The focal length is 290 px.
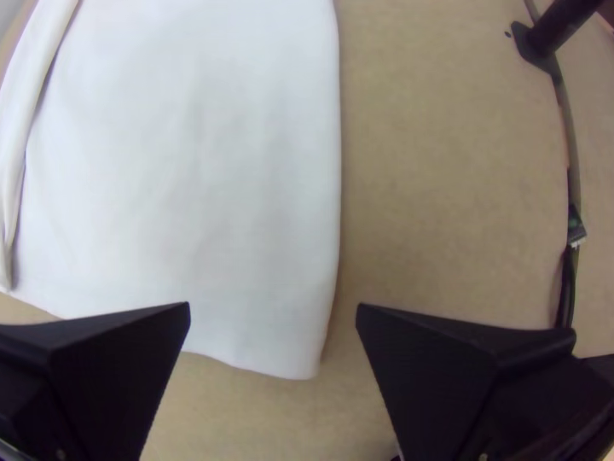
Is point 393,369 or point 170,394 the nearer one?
point 393,369

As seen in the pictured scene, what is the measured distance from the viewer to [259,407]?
156 mm

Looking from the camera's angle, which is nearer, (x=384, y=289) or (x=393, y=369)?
(x=393, y=369)

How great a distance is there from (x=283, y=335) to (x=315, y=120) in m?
0.125

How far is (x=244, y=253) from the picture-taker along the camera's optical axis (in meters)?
0.162

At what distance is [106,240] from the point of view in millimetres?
166

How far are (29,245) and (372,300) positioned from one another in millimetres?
277

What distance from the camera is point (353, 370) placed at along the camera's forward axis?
0.510ft

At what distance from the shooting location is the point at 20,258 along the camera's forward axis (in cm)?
17.0

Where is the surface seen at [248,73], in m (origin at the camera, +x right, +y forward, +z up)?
(-0.035, 0.169, 0.102)

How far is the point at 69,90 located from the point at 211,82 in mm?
151

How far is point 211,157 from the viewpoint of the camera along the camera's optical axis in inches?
6.54

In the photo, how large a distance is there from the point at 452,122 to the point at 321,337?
15.3cm

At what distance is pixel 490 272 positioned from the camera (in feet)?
0.509

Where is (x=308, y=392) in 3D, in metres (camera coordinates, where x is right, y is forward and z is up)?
(0.003, 0.155, -0.095)

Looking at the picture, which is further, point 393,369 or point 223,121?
point 223,121

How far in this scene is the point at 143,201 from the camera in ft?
0.546

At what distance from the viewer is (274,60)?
0.169 metres

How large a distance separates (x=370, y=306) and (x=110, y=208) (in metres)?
0.174

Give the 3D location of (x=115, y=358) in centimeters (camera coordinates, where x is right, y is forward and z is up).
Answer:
(-4.5, 5.4, -3.1)

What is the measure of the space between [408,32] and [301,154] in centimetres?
12.6
